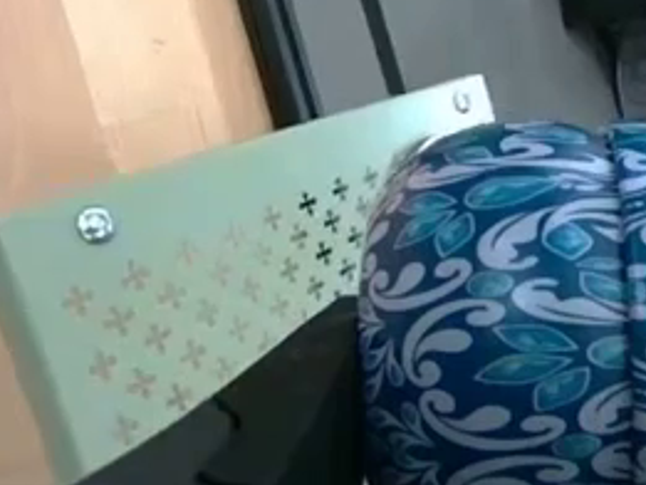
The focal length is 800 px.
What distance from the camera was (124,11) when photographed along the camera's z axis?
376 mm

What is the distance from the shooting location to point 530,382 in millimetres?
83

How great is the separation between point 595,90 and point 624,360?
9.637 ft

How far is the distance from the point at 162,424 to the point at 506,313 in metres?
0.136

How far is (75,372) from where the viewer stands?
0.188 m

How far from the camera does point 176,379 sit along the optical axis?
0.207 m

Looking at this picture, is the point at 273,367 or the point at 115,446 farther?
the point at 115,446

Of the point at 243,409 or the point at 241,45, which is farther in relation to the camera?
the point at 241,45

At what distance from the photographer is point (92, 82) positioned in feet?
1.176

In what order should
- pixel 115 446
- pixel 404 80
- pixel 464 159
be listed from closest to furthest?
1. pixel 464 159
2. pixel 115 446
3. pixel 404 80

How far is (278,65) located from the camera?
1.376 feet

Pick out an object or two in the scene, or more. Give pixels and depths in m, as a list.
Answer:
- blue patterned candle (533, 364): 0.083 m

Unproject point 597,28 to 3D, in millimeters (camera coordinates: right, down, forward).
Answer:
(1010, -788, 2817)

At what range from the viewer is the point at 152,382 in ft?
0.661

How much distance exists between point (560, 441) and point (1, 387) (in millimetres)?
274

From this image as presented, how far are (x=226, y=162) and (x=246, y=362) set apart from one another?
0.055 meters

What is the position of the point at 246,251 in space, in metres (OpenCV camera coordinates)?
(-0.020, 0.002, 0.228)

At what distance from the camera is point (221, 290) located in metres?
0.221
